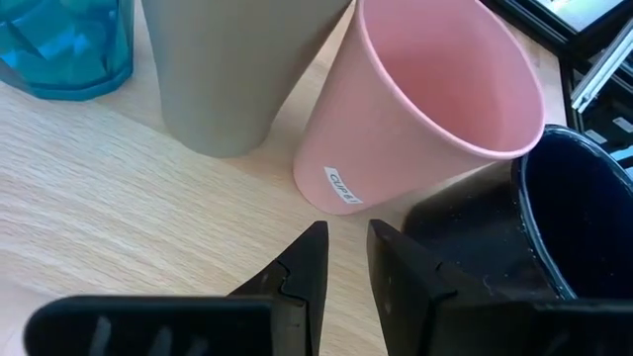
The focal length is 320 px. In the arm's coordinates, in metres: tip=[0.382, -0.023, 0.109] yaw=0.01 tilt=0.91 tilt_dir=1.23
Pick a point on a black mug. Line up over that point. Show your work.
Black mug: at (564, 227)
Spot straight below the gripper: (287, 275)
Gap right in the image ≈ 0.147 m
Gap up in the image ≈ 0.027 m
Image right, in the arm's axes = (cos(yaw), sin(yaw)) = (cos(0.01), sin(0.01)) = (1.000, 0.010)
Image up, in the arm's axes = (-sin(yaw), cos(yaw)) = (-0.010, 1.000)
Move = gap right × image right + gap up × image up = 0.147 × (1.000, 0.010) + 0.027 × (-0.010, 1.000) = (0.147, 0.028) m
Goal = tip + move = (0.382, -0.023) + (0.147, 0.028) = (0.529, 0.005) m
Length of the move = √(0.147² + 0.028²) = 0.150 m
Lined up to begin with (within 0.02 m)? 0.150 ≥ 0.02, so no
